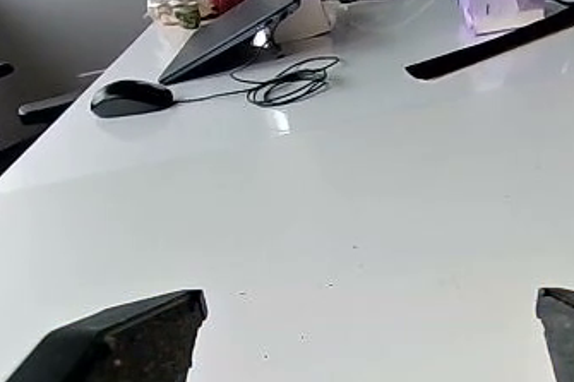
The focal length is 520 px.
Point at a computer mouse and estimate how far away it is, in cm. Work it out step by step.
Position in the image: (124, 98)
Edge pixels: (93, 99), (172, 99)
Size in the image = 172 - 93 = 79 px
Actual size ≈ 9.7 cm
Distance from the camera = focal length * actual size / size in the image = 520 * 9.7 / 79 = 63.8 cm
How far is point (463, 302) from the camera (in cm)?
28.9
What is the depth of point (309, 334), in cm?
28.6
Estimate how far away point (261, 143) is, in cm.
52.3
